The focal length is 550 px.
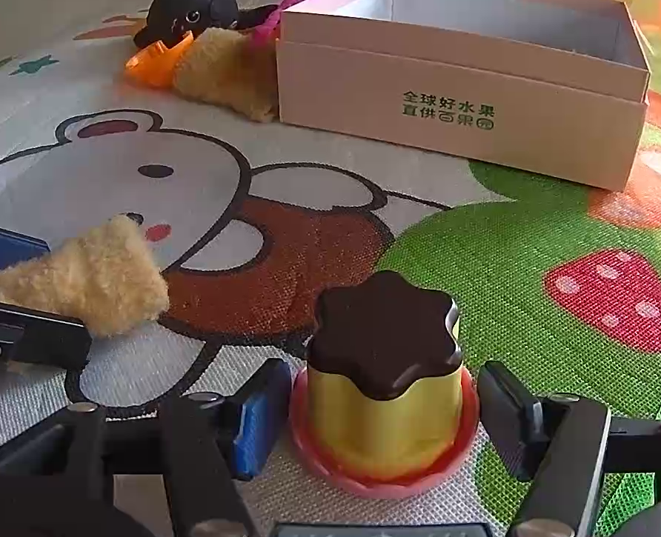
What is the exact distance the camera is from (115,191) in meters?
0.275

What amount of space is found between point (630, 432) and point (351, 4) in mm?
355

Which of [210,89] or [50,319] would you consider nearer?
[50,319]

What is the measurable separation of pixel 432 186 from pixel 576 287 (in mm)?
94

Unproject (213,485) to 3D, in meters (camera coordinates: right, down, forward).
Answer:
(-0.016, 0.029, 0.070)

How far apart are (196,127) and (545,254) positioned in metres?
0.219

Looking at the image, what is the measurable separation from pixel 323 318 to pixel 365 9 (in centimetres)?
34.0

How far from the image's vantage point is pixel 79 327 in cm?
17.4

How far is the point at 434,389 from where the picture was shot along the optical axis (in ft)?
0.357

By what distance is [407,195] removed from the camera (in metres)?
0.266

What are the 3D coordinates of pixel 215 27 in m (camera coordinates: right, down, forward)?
(-0.086, -0.171, 0.366)

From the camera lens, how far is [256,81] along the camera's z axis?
33.6 centimetres

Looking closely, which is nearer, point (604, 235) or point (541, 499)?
point (541, 499)

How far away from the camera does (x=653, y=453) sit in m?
0.081

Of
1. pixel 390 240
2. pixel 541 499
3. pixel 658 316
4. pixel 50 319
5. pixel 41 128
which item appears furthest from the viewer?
pixel 41 128

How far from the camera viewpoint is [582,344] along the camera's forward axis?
188 mm

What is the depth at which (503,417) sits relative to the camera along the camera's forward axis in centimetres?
10.5

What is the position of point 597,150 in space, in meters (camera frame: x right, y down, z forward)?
(0.136, -0.060, 0.256)

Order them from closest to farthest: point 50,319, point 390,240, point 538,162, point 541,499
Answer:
point 541,499
point 50,319
point 390,240
point 538,162

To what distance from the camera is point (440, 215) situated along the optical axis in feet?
0.831

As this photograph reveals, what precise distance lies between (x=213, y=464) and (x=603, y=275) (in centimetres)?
19.6

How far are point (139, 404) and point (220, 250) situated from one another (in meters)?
0.084
